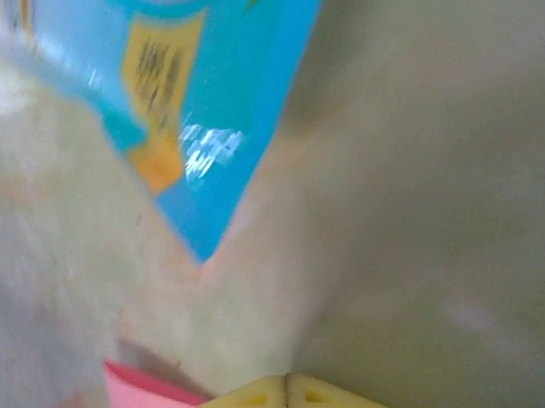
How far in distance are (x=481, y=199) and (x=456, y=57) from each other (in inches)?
0.80

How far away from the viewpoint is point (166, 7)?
0.069 m

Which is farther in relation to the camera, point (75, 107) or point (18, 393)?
point (18, 393)

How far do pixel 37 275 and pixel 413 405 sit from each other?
0.159 metres

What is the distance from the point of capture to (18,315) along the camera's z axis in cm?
20.5

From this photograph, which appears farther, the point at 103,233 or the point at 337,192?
the point at 103,233

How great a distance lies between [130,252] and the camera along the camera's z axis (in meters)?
0.128

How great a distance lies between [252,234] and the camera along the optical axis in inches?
3.69

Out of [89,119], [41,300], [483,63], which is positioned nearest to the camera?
[483,63]

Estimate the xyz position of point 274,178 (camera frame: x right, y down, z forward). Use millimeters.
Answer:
(0, -5, 87)

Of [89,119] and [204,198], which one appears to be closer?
[204,198]

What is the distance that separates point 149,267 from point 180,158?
0.056m

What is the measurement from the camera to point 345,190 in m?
0.077

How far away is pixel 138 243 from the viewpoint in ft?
0.406

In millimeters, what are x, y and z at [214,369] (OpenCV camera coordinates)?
(-15, 42, 111)

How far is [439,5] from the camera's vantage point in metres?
0.062

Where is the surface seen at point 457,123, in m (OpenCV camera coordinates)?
(0.026, -0.011, 0.063)

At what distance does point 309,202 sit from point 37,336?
0.167 m

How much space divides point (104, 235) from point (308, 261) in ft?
0.255

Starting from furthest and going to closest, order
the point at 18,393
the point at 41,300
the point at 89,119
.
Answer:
the point at 18,393 > the point at 41,300 > the point at 89,119

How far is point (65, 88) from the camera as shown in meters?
0.100

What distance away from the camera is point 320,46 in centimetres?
7.5
